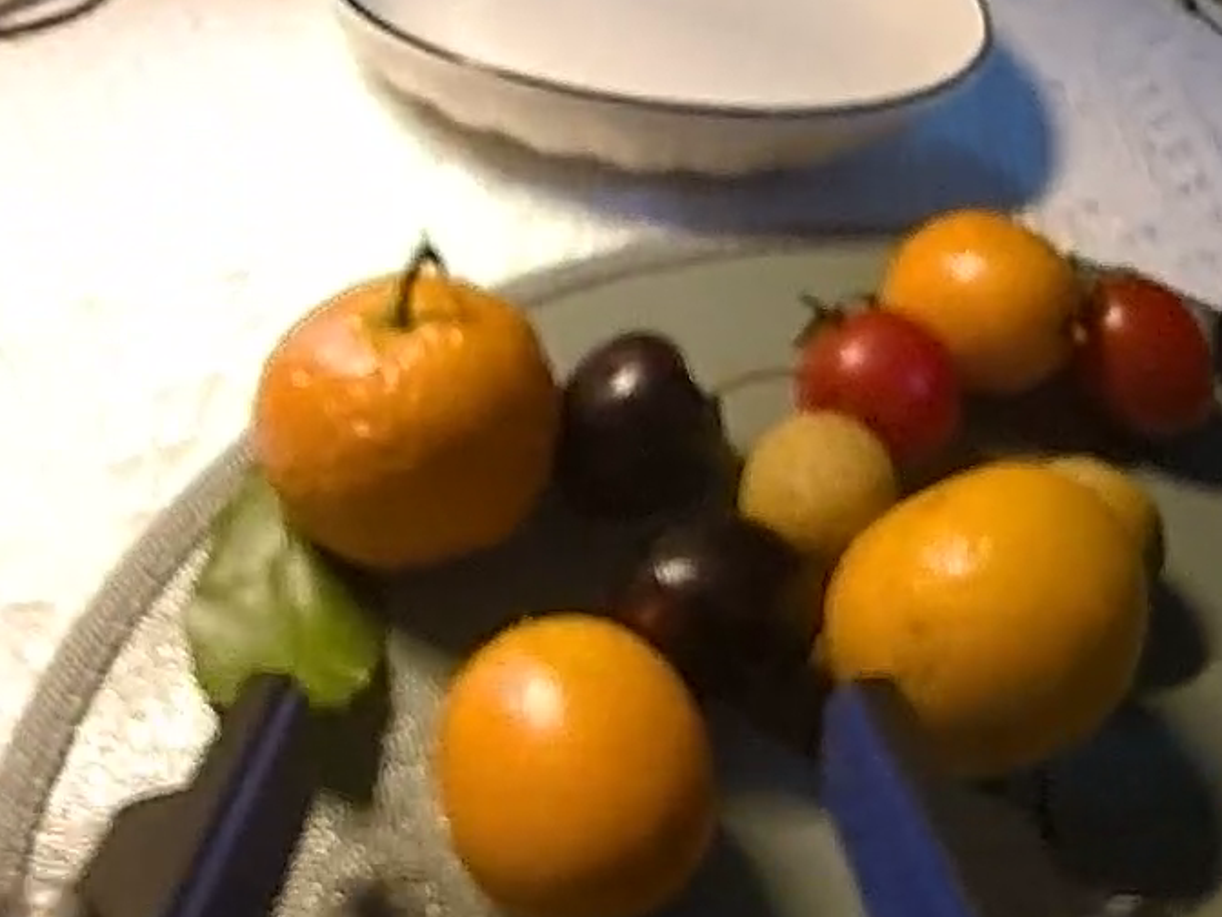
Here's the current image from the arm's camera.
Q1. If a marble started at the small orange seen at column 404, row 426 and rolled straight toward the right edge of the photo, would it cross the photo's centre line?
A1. yes

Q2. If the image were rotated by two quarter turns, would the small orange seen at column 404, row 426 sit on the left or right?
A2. right

